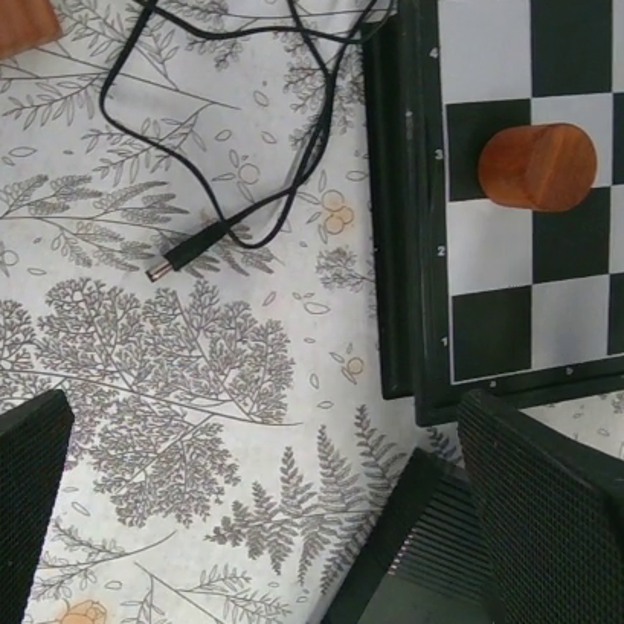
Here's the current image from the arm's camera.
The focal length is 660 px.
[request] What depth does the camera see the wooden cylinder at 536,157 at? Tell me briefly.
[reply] I'd say 21.5 centimetres.
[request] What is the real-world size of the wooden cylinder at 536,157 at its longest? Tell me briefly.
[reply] Around 3.9 centimetres long.
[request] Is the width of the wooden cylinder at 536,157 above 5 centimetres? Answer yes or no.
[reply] No
